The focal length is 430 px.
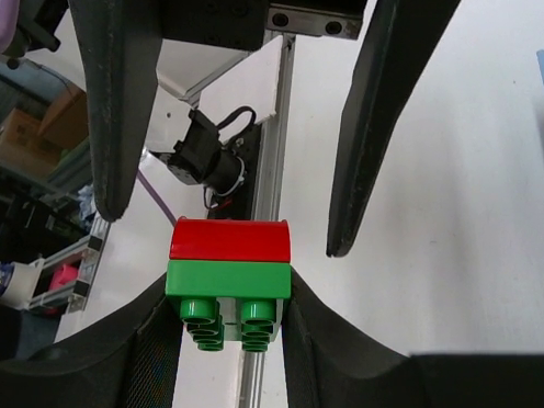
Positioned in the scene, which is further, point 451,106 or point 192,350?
point 192,350

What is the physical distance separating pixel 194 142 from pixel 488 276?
14.94 inches

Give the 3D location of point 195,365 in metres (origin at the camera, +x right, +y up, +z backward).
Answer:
(-0.100, -0.212, -0.549)

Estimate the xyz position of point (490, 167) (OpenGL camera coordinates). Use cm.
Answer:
(20.0, 3.3, -40.2)

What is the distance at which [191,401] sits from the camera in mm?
525

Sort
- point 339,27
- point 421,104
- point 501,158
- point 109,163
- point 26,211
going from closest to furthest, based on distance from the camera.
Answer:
point 109,163 → point 339,27 → point 501,158 → point 421,104 → point 26,211

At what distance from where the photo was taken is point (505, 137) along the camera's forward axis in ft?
1.33

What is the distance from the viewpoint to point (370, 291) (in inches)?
16.88

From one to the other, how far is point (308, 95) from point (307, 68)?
0.06 meters

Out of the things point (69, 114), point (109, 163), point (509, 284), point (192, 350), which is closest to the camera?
point (109, 163)

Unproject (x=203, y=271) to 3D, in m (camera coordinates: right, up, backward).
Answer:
(-0.018, -0.017, -0.109)

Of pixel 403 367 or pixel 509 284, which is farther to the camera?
pixel 509 284

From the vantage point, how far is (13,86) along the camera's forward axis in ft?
13.71

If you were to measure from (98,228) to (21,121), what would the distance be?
3.85 meters

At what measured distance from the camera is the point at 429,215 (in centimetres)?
42.3

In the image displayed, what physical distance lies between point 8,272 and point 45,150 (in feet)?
11.69

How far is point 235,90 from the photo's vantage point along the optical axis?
0.81 metres

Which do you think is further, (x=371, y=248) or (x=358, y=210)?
(x=371, y=248)

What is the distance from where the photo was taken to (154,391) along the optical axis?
9.2 cm

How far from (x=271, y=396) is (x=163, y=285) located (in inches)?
15.10

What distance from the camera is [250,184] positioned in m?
0.64

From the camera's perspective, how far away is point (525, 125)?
397 millimetres

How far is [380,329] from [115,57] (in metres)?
0.36
